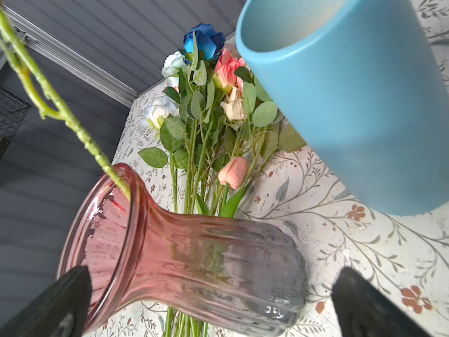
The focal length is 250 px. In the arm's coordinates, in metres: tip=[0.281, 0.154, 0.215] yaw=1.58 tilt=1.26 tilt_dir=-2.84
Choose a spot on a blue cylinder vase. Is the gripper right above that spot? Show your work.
Blue cylinder vase: pixel (333, 47)
Where the gripper would land: (381, 325)
Gap right in the picture ≈ 0.069 m (measured in the arm's xy plane; from this camera angle, the point appears left of the landing spot)
Gap up in the picture ≈ 0.071 m
Picture right, in the arm's axes = (cos(yaw), sin(yaw)) = (cos(1.58), sin(1.58)) = (-0.009, 1.000)
Picture up, in the arm's axes = (-sin(yaw), cos(yaw)) = (-1.000, -0.009)
Move = gap right × picture right + gap up × picture up = 0.069 × (-0.009, 1.000) + 0.071 × (-1.000, -0.009) = (-0.072, 0.068) m
Target = tip + move = (0.281, 0.154) + (-0.072, 0.068) = (0.209, 0.222) m
Length of the move = √((-0.072)² + 0.068²) = 0.099 m
Lined up (within 0.02 m)? 0.099 ≥ 0.02, so no
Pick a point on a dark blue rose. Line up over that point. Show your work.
Dark blue rose: pixel (209, 39)
Where the gripper would land: (381, 325)
Gap right in the picture ≈ -0.079 m
Gap up in the picture ≈ 0.336 m
Picture right, in the arm's axes = (cos(yaw), sin(yaw)) = (cos(1.58), sin(1.58)) = (-0.009, 1.000)
Picture up, in the arm's axes = (-sin(yaw), cos(yaw)) = (-1.000, -0.009)
Move = gap right × picture right + gap up × picture up = -0.079 × (-0.009, 1.000) + 0.336 × (-1.000, -0.009) = (-0.335, -0.082) m
Target = tip + move = (0.281, 0.154) + (-0.335, -0.082) = (-0.054, 0.072) m
Length of the move = √((-0.335)² + (-0.082)²) = 0.345 m
Lined up before moving (within 0.02 m)? 0.345 ≥ 0.02, so no
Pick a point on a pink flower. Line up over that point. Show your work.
Pink flower: pixel (231, 175)
Where the gripper would land: (381, 325)
Gap right in the picture ≈ -0.110 m
Gap up in the picture ≈ 0.158 m
Picture right, in the arm's axes = (cos(yaw), sin(yaw)) = (cos(1.58), sin(1.58)) = (-0.009, 1.000)
Picture up, in the arm's axes = (-sin(yaw), cos(yaw)) = (-1.000, -0.009)
Move = gap right × picture right + gap up × picture up = -0.110 × (-0.009, 1.000) + 0.158 × (-1.000, -0.009) = (-0.157, -0.111) m
Target = tip + move = (0.281, 0.154) + (-0.157, -0.111) = (0.124, 0.043) m
Length of the move = √((-0.157)² + (-0.111)²) = 0.192 m
Lined up before moving (within 0.02 m)? 0.192 ≥ 0.02, so no
